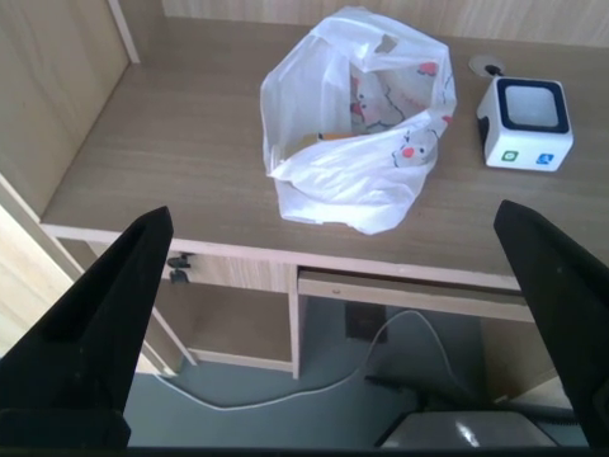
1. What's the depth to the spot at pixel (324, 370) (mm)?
It's roughly 1073 mm from the lens.
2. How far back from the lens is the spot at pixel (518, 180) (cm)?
Roughly 55.6 cm from the viewpoint.
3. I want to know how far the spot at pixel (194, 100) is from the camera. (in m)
0.630 m, roughly.
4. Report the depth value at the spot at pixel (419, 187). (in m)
About 0.480 m.
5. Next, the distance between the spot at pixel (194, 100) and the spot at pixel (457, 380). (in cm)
Roughly 89.6 cm in a straight line.
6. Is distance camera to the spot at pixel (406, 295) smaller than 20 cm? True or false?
False.
